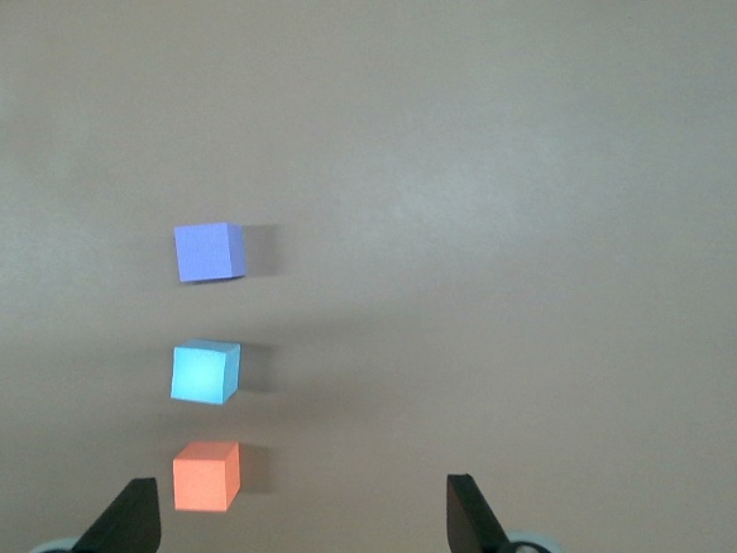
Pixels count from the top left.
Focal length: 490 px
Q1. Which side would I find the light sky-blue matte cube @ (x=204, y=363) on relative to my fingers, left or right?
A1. left

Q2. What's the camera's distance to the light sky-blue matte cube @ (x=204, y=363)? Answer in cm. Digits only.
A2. 54.4

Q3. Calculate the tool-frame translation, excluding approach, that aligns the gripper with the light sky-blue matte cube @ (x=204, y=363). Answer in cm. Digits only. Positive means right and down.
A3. -13.2, 4.9

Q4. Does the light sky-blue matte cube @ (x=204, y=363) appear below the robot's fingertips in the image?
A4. no

